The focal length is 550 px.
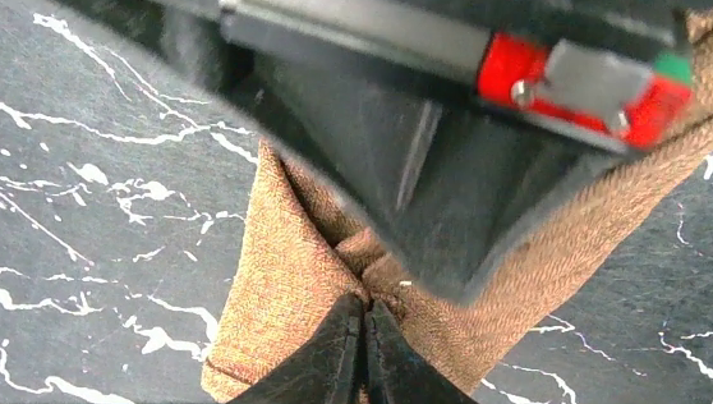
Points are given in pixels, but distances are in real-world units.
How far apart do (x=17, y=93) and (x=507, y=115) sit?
17.1 cm

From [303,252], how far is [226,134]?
4.2 cm

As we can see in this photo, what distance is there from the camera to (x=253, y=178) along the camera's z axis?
172 mm

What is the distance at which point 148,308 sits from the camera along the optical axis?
19.4cm

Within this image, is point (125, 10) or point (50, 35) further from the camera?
point (50, 35)

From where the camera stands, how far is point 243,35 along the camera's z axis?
0.062 meters

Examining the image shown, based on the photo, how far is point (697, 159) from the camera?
0.142m

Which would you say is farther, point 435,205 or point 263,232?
point 263,232

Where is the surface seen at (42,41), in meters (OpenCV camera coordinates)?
(-0.093, -0.048, 0.170)

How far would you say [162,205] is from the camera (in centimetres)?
18.0

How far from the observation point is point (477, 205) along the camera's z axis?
108 mm

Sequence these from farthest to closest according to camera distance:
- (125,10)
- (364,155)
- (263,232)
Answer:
(263,232) > (364,155) > (125,10)

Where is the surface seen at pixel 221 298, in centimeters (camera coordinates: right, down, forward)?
(-4.6, 3.3, 18.7)

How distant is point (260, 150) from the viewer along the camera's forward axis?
164mm

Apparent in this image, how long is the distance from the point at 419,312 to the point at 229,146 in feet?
0.251

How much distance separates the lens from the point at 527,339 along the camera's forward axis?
0.566ft

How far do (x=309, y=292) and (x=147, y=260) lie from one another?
2.42 inches

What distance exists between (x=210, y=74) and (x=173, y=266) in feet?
0.372

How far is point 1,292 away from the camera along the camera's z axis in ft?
0.664

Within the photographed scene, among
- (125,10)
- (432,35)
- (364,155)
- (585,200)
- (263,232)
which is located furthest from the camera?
(263,232)

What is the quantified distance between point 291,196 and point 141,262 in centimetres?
6.4

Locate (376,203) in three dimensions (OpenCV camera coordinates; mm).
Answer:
(4, 1, 116)

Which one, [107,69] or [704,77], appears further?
[107,69]
